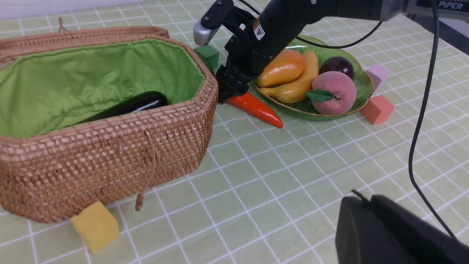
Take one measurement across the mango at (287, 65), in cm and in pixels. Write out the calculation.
Actual size ≈ 9.1 cm
Endpoints: (267, 87), (300, 53)
Size in pixels = √((300 - 267)² + (87 - 53)²) = 47 px
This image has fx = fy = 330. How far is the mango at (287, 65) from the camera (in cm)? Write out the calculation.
Distance from the camera = focal length · actual size / size in pixels = 330 · 9.1 / 47 = 63.9 cm
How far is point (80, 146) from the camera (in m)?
0.322
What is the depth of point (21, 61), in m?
0.380
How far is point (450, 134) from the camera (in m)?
0.628
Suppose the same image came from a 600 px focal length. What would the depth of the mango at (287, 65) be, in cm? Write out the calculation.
Distance from the camera = focal length · actual size / size in pixels = 600 · 9.1 / 47 = 116.2 cm
